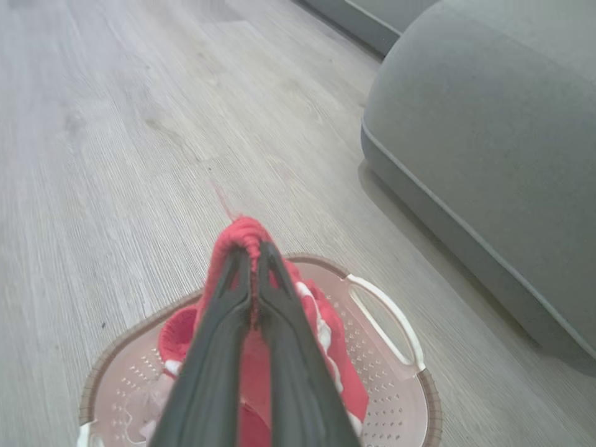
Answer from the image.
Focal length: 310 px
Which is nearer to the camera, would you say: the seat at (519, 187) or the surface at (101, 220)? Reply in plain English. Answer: Looks like the seat at (519, 187).
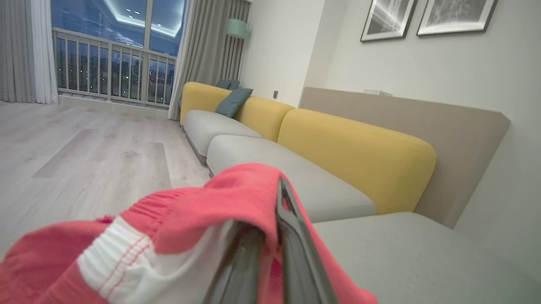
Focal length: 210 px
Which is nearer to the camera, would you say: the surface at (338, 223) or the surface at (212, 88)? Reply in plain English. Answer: Looks like the surface at (338, 223).
